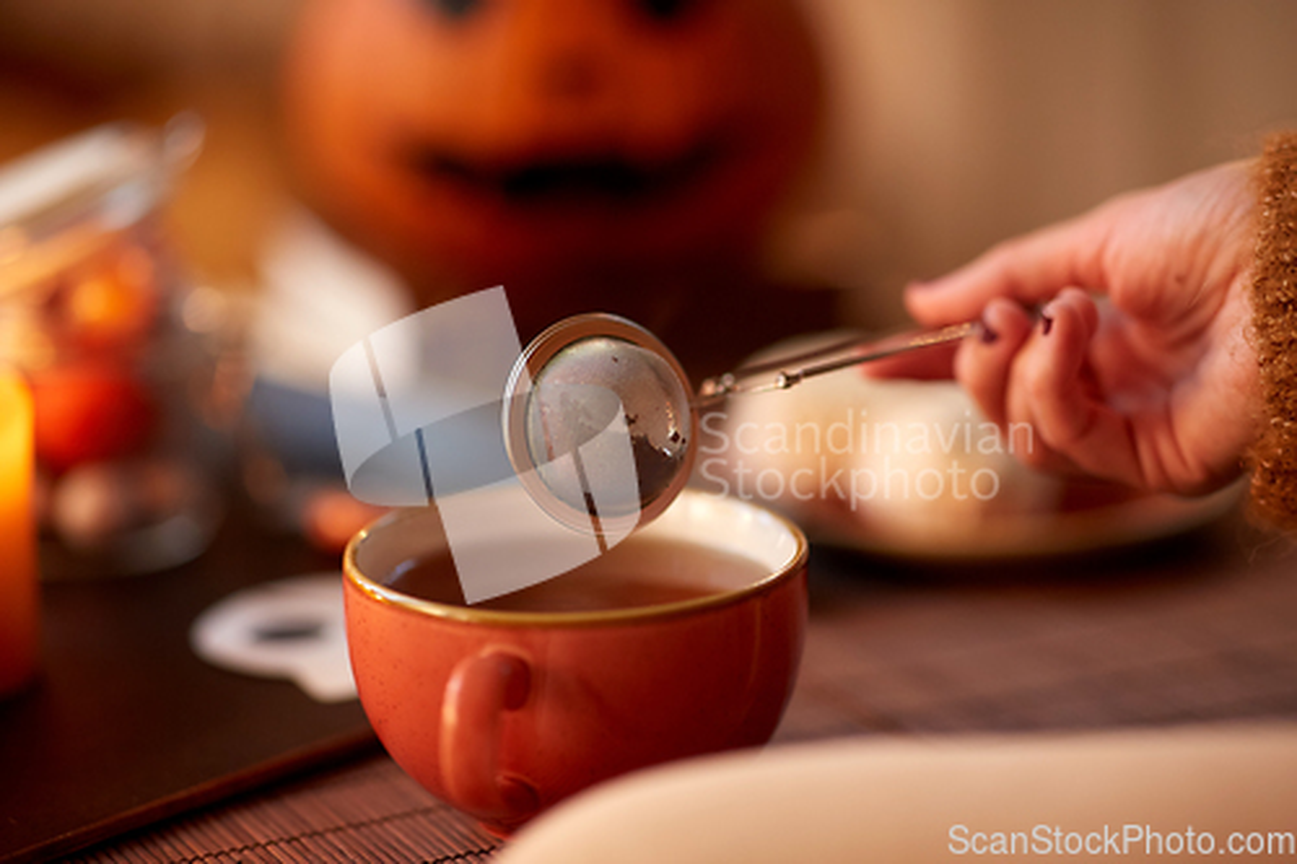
A grasp on the tea infuser requires a jaw opening of about 1.9in.
Along the camera's viewing axis, the orange ceramic mug is 14.4in out.
